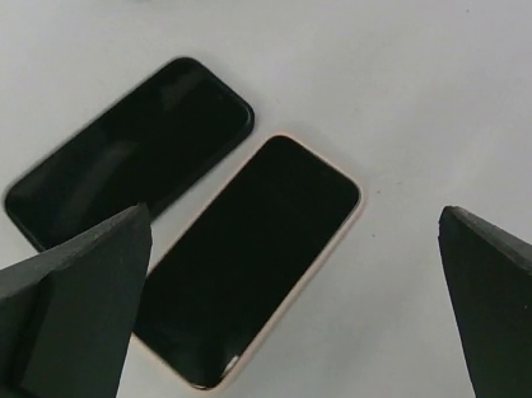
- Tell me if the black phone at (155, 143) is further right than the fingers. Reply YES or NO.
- NO
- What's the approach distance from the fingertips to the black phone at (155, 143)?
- 127 millimetres
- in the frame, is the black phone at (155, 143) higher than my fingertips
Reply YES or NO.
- YES
